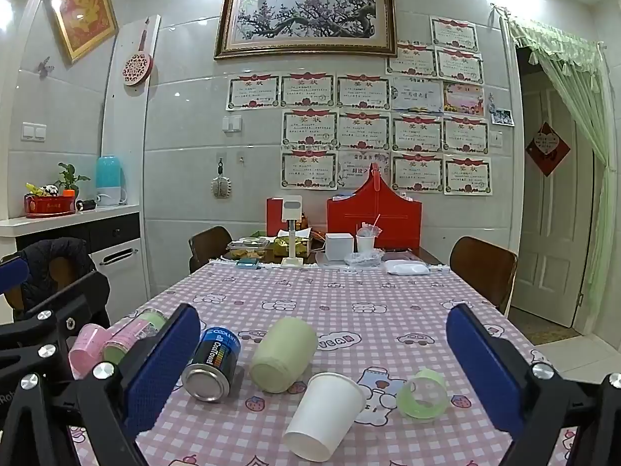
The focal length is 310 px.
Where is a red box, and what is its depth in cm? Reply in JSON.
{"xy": [399, 215], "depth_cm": 130.8}
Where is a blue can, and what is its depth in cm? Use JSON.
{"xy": [207, 378], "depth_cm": 32.8}
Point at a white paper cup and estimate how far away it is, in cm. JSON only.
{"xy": [333, 401], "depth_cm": 28.5}
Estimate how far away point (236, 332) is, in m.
0.55
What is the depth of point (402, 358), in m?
0.47
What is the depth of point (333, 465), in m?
0.25
